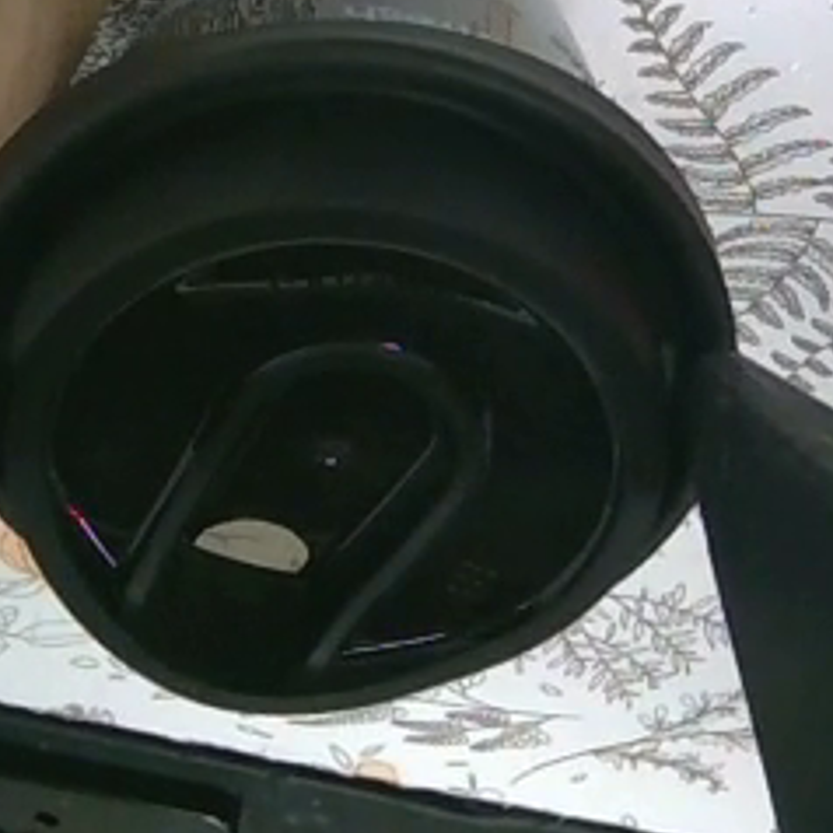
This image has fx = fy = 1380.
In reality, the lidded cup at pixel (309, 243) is 7.9 cm wide.
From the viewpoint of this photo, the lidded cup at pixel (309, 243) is 13.0 cm away.
